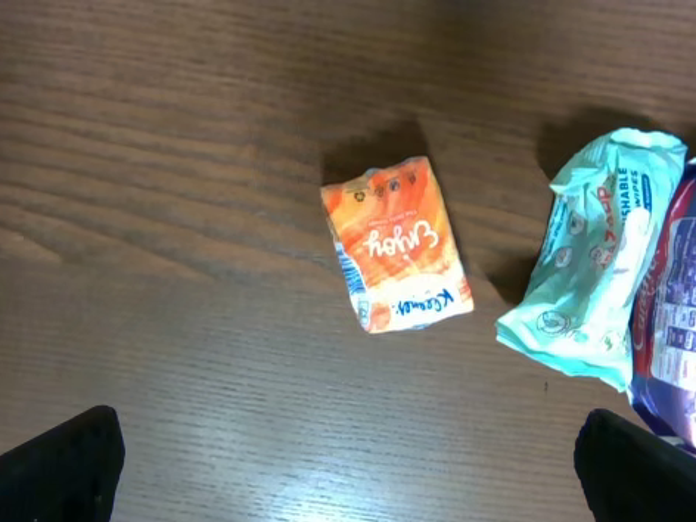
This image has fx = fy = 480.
**Set the gripper width for the small orange packet located at [395, 246]: how wide is it? Tell me briefly.**
Maybe 0.051 m.

**Measure the small orange packet located at [395, 246] for me, longest side. Tell me briefly.**
I'd guess 0.072 m.

**Can you tell how far the small orange packet located at [395, 246] is from the camera? Tell me briefly.**
The depth is 0.209 m.

